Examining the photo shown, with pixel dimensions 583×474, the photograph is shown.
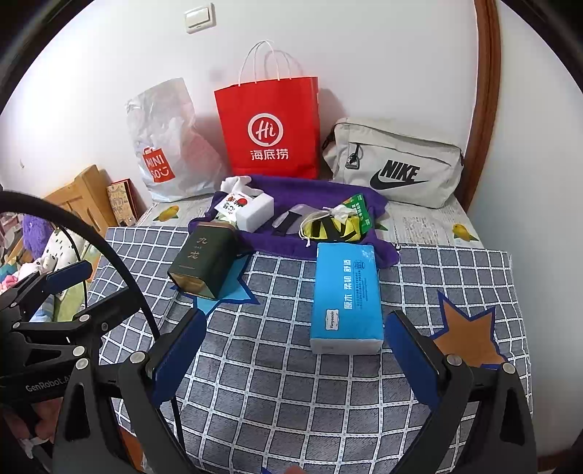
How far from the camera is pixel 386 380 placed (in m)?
0.23

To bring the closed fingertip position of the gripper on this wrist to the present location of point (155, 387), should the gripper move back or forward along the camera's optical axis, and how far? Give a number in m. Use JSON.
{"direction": "back", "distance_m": 0.073}

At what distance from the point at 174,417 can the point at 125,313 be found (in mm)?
211

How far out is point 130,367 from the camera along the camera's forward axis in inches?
2.23

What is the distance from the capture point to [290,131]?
46.4 cm

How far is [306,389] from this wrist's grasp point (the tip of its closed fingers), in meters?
0.18

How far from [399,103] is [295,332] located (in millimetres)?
618

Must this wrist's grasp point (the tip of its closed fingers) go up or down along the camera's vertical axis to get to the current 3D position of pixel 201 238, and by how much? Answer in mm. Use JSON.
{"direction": "up", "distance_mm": 53}

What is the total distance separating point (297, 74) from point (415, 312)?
0.60 metres

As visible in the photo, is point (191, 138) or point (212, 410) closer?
point (212, 410)

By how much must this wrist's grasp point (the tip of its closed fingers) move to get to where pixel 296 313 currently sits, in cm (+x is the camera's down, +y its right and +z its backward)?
(6.0, -0.1, -19.5)

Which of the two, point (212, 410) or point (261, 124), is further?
point (261, 124)

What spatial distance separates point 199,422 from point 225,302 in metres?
0.19

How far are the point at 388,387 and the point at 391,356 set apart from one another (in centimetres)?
4.4

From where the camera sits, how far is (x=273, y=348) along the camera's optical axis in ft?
0.93

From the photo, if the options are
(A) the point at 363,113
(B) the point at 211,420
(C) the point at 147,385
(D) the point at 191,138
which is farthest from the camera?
(A) the point at 363,113

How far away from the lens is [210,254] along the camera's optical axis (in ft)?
1.09

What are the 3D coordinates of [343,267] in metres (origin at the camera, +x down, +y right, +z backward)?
(0.026, 0.065, -0.302)

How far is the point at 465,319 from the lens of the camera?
0.28 m

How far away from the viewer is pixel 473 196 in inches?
22.16

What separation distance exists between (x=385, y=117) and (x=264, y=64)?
0.36 metres

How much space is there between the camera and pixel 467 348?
0.785 ft

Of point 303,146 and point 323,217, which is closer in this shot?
point 323,217

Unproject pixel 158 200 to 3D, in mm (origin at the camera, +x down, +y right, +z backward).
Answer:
(-144, -413, -574)

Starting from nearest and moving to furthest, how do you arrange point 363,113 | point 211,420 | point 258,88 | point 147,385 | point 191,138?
point 147,385, point 211,420, point 258,88, point 191,138, point 363,113

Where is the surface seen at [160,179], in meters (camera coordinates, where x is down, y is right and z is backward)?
(-0.179, -0.352, -0.487)

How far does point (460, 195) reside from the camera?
0.60 meters
